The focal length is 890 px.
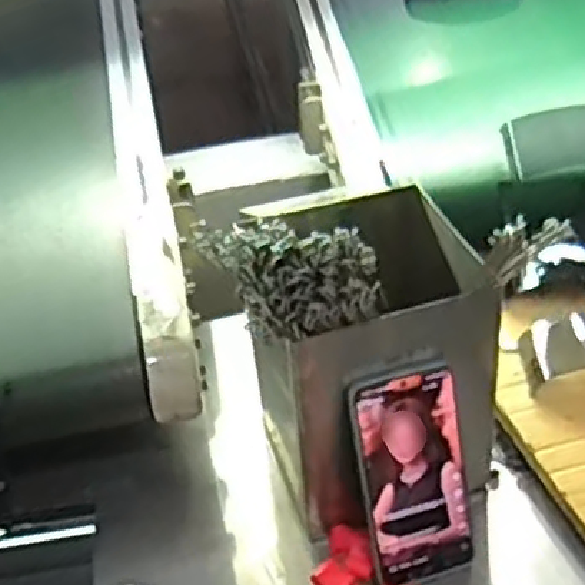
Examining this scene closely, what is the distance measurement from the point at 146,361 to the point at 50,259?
0.154m

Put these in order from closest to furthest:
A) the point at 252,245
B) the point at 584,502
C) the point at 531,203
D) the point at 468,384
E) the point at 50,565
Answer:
the point at 252,245
the point at 50,565
the point at 584,502
the point at 468,384
the point at 531,203

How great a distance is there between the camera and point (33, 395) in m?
0.706

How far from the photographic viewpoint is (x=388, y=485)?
2.057 ft

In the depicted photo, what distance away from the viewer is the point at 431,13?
1.096 meters

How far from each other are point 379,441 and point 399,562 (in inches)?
4.05

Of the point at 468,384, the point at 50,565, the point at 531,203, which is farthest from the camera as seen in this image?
the point at 531,203

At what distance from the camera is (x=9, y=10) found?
1072 millimetres

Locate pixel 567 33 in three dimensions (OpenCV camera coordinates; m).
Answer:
(0.343, -0.323, 1.084)

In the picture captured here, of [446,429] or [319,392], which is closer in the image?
[446,429]

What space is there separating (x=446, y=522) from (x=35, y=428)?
32.1cm

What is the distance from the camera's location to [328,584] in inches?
25.66

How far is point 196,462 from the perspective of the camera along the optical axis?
30.67 inches

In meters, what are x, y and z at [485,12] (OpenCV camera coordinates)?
(0.245, -0.355, 1.103)

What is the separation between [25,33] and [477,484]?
2.410 ft

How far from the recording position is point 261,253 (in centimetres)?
51.3

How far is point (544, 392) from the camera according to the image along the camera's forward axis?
0.754 metres

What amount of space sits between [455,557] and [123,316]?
31.9 centimetres

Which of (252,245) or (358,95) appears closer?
(252,245)

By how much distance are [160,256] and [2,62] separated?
0.417 m

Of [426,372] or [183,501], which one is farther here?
[183,501]

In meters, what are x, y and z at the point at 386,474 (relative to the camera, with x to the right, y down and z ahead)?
(0.067, 0.127, 0.625)

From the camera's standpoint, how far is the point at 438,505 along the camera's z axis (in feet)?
2.088
